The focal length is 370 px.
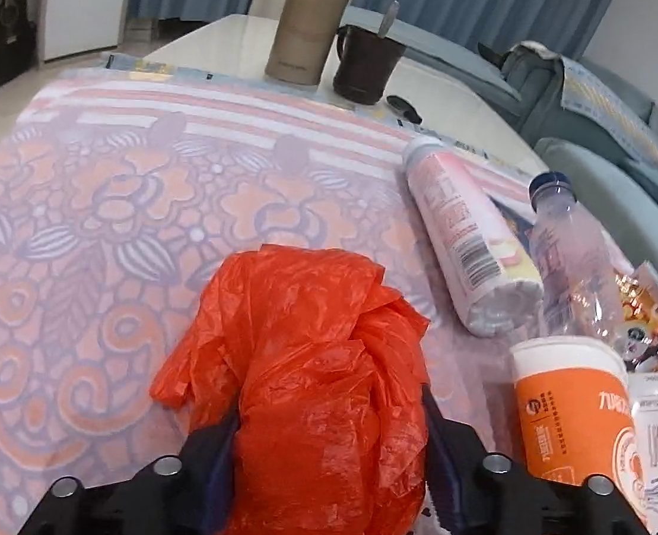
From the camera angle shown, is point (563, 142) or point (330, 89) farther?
point (563, 142)

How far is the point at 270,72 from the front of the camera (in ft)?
1.31

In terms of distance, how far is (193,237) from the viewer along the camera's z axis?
179 millimetres

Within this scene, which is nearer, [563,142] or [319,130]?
[319,130]

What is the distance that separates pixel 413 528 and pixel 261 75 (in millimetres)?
462

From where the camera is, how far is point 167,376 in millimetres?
115

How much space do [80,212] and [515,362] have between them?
0.24m

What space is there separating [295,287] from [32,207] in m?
0.17

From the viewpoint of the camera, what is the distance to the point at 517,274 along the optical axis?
0.16 m

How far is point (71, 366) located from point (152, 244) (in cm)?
7.4

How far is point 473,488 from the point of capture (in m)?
0.07

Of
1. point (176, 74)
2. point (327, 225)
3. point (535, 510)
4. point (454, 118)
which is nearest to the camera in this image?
point (535, 510)

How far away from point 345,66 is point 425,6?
1875mm

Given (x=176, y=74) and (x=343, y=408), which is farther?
(x=176, y=74)

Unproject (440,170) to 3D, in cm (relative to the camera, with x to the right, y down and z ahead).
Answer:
(7.6, -6.8, 23.8)

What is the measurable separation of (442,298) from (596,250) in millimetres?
113

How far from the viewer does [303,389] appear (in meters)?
0.09

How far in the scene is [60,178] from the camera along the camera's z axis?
0.592 ft

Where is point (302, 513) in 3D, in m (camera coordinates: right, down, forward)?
(-0.007, 0.057, 0.072)

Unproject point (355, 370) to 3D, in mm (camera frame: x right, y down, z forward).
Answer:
(7, 28, 96)

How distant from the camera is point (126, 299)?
0.14 m

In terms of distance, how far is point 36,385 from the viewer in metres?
0.10

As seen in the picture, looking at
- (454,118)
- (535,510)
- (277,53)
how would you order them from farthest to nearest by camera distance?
(454,118), (277,53), (535,510)
